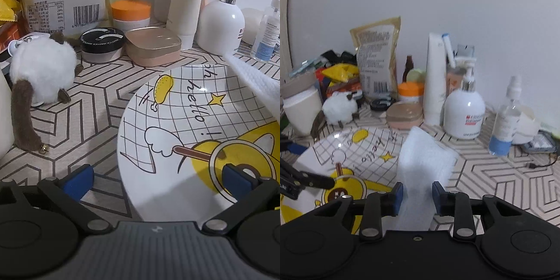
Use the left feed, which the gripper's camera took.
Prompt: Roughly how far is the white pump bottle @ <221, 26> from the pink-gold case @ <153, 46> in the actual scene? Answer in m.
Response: 0.113 metres

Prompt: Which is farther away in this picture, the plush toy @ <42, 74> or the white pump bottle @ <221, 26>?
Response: the white pump bottle

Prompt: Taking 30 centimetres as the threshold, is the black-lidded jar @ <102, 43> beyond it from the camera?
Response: nope

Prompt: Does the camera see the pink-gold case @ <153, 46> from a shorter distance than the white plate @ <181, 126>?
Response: nope

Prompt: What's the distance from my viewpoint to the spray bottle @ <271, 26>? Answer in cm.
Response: 22.9 centimetres

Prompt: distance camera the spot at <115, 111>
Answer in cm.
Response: 20.4 centimetres

